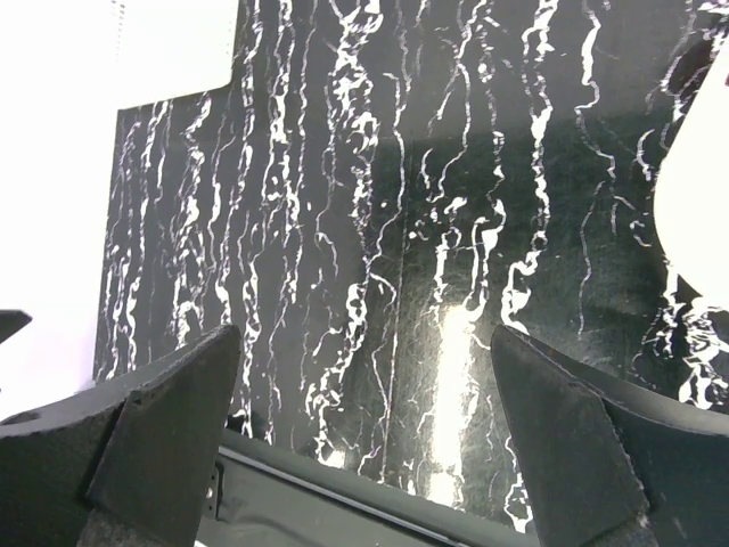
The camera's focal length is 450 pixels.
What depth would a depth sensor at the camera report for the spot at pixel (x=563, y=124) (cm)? 38.3 cm
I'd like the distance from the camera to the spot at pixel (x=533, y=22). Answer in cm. 40.2 cm
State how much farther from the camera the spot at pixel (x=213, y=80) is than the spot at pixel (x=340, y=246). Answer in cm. 13.0 cm
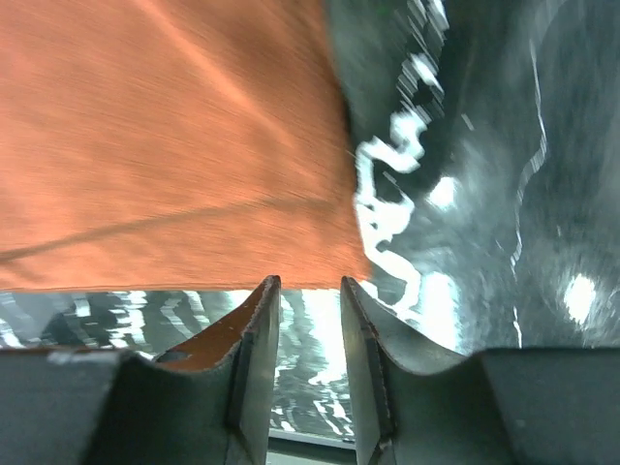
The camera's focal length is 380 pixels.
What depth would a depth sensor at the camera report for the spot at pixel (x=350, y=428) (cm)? 27.5 cm
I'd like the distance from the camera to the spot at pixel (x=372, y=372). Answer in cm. 8.0 cm
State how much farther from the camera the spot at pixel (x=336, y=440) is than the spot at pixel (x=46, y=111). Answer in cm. 11.9 cm
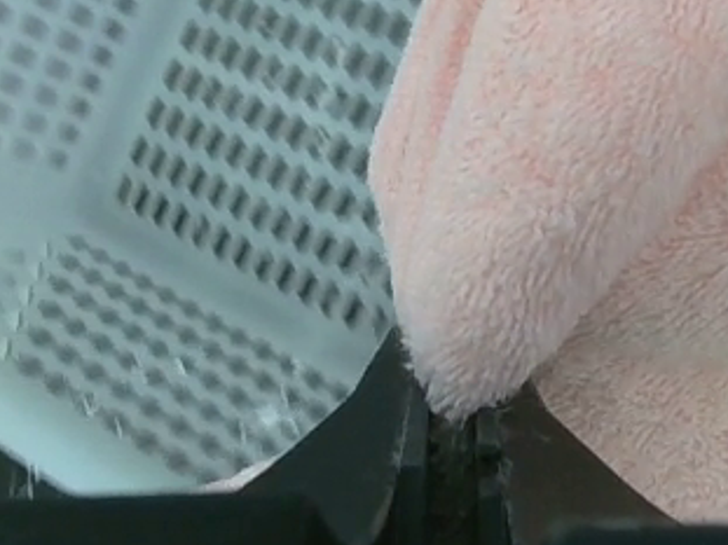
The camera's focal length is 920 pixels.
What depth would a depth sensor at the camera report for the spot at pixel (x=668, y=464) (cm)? 13.8 cm
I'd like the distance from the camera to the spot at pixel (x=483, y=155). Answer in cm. 11.6 cm
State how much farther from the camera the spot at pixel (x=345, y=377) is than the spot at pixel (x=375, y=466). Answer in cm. 21.3 cm
